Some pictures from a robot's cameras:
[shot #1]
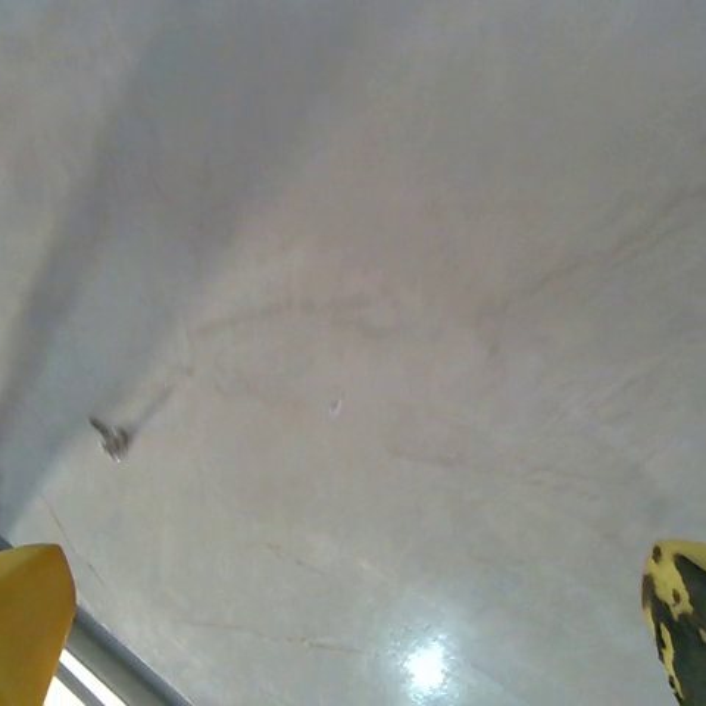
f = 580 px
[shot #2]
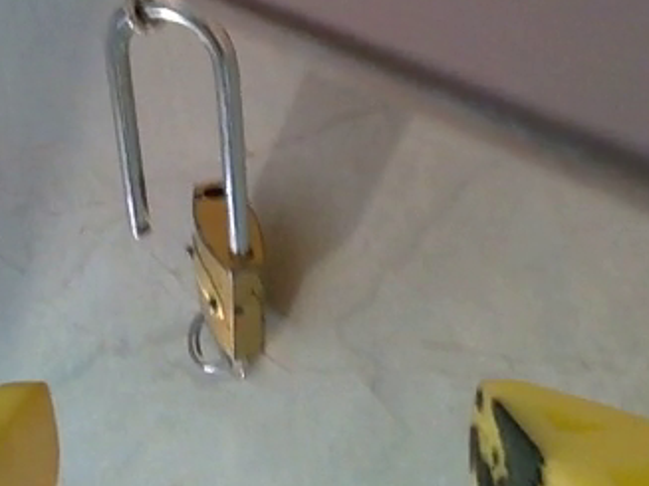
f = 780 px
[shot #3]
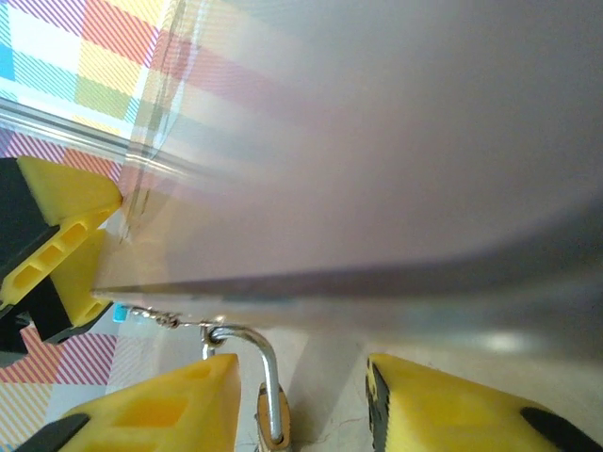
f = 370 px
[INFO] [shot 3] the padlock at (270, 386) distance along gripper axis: 38 millimetres
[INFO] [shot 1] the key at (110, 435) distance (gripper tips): 265 millimetres
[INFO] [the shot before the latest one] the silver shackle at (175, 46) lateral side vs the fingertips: left
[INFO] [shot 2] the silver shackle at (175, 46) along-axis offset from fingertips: 136 millimetres
